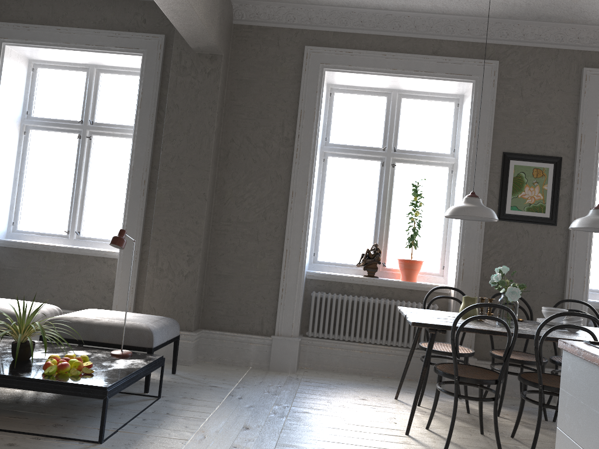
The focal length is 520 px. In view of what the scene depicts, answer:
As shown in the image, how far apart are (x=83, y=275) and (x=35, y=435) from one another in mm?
2518

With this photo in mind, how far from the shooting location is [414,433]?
3.36 metres

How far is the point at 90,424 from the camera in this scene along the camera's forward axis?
2959mm

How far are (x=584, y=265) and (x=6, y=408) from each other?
4485mm

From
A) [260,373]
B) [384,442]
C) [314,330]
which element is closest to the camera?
[384,442]

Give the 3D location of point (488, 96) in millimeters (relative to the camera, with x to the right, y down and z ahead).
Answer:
(1496, -1155, 4662)

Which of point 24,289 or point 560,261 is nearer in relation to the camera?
point 560,261

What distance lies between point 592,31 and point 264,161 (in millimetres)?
3140

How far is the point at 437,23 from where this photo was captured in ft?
15.4

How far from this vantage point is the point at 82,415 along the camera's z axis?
122 inches

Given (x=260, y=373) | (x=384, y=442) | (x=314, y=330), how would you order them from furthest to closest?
(x=314, y=330) > (x=260, y=373) > (x=384, y=442)

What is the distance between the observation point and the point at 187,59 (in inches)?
183

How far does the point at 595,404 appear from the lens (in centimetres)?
185

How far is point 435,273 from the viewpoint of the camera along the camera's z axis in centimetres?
503

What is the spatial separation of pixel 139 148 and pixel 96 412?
2.51 metres

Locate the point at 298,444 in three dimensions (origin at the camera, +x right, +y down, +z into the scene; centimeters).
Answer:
(-13, 127, 299)

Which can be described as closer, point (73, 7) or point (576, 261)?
point (576, 261)

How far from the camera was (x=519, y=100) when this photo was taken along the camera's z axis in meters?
4.67

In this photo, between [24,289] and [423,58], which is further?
[24,289]

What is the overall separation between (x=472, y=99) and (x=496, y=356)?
7.44ft

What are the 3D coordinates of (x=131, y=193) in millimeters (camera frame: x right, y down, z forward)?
(-1765, -290, 4799)

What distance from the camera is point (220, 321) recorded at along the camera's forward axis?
4.73 m

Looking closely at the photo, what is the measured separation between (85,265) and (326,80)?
9.63 feet
